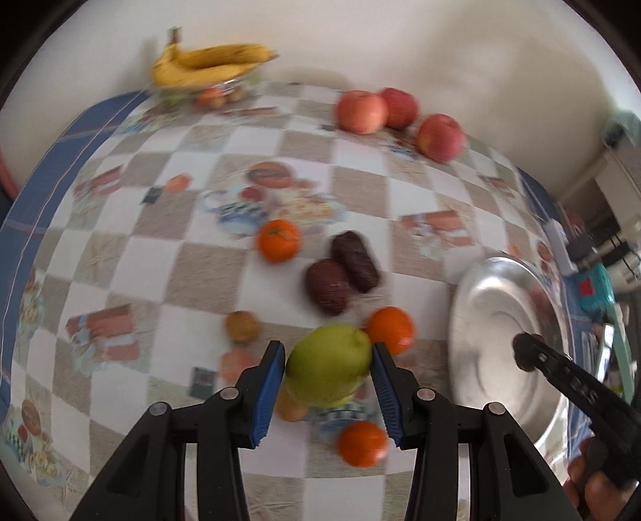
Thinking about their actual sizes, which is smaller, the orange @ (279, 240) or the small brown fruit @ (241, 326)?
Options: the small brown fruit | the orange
the small brown fruit
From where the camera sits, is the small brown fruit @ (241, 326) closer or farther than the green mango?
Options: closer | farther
farther
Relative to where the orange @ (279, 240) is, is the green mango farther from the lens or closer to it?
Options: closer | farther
closer
